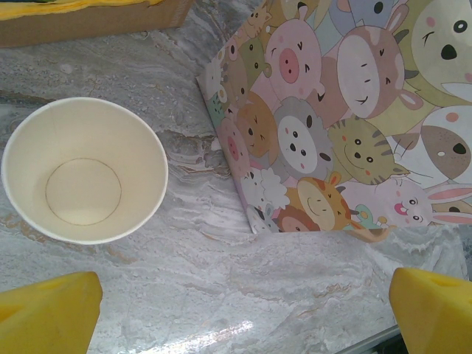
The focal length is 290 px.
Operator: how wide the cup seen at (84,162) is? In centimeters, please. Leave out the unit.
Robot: 8.6
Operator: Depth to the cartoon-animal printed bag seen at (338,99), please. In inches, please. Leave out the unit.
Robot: 7.6
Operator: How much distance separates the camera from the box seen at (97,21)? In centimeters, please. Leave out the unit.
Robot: 27.9
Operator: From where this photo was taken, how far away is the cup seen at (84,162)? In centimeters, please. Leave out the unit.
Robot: 26.1
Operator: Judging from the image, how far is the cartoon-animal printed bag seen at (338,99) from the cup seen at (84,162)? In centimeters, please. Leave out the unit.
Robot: 22.1
